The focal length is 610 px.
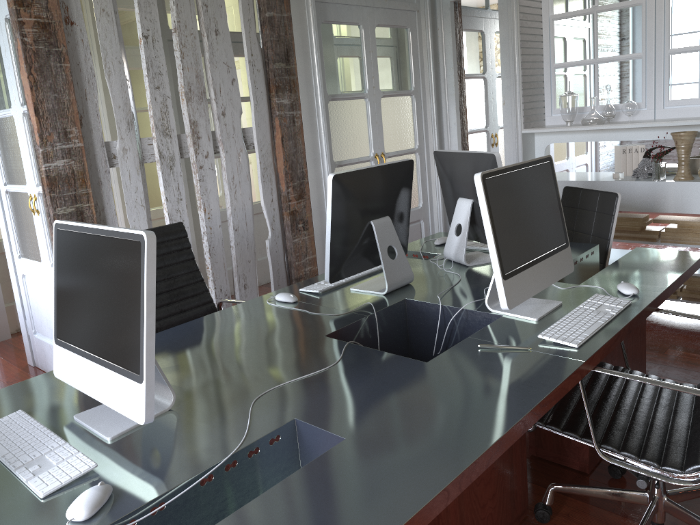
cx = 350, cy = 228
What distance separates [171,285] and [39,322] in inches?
66.4

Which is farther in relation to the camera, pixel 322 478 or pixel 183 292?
pixel 183 292

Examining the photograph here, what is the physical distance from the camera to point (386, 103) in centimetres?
414

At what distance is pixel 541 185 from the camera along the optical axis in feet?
6.64

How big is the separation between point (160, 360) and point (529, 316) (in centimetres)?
115

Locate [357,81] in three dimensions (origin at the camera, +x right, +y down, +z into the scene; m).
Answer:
(0.05, -0.95, 3.91)

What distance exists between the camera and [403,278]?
2348 mm

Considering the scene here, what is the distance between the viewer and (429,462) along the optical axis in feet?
3.92

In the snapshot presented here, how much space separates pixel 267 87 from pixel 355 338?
1.82m

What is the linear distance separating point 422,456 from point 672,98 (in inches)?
135

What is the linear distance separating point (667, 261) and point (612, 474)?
2.77 feet

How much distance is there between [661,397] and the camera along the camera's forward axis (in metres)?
1.94

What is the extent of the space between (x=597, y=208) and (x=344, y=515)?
249 centimetres

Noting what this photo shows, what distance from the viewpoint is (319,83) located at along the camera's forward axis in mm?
3546

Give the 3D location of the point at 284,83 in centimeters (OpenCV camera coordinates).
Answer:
(-36, -81, 338)

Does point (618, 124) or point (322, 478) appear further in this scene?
point (618, 124)

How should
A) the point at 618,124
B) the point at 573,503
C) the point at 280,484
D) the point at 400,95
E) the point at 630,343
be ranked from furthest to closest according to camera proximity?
the point at 400,95
the point at 618,124
the point at 630,343
the point at 573,503
the point at 280,484

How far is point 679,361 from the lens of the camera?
10.4 feet

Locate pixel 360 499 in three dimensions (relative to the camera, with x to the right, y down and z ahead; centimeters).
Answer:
(2, 49, 110)

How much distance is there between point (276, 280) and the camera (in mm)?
3485

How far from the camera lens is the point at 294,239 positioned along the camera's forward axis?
3512mm

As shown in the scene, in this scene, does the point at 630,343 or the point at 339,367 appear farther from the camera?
the point at 630,343

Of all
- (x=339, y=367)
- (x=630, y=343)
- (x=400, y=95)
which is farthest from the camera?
(x=400, y=95)
